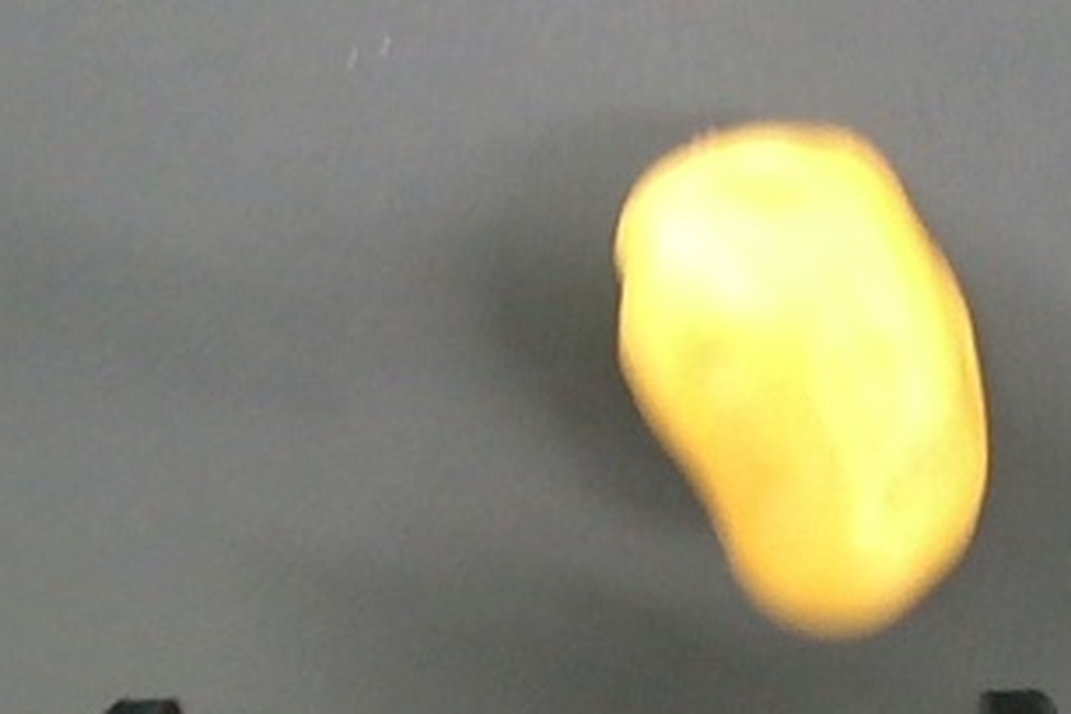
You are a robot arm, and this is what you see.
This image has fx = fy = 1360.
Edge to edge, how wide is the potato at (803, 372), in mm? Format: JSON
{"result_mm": 58}

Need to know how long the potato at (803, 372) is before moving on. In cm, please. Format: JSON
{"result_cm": 8.9}

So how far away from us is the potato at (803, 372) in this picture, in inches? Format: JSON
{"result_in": 8.7}

